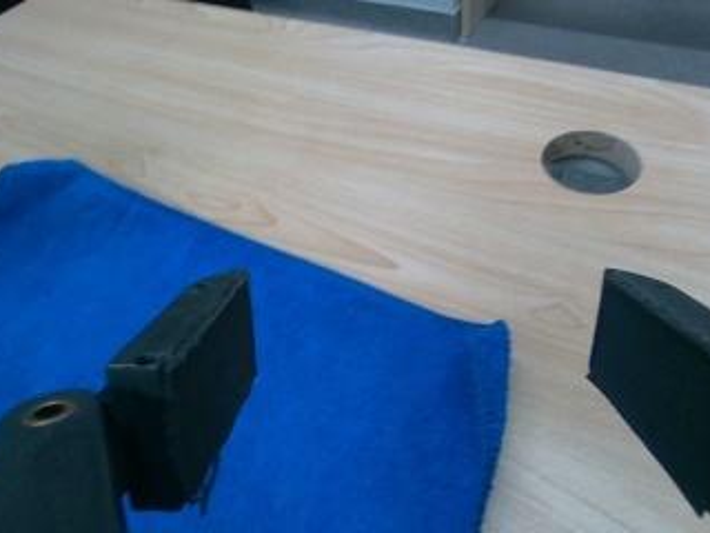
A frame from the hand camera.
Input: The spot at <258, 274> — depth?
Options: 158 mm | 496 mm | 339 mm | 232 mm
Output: 232 mm
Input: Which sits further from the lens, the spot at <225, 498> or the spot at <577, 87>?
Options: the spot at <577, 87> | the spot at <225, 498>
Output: the spot at <577, 87>
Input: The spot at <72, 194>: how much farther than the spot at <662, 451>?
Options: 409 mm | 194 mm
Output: 194 mm
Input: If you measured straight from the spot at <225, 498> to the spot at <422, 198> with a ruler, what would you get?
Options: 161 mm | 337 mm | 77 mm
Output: 161 mm
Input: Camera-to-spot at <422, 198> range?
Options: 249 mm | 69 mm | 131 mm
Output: 249 mm
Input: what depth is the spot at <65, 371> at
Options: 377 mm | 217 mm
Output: 217 mm
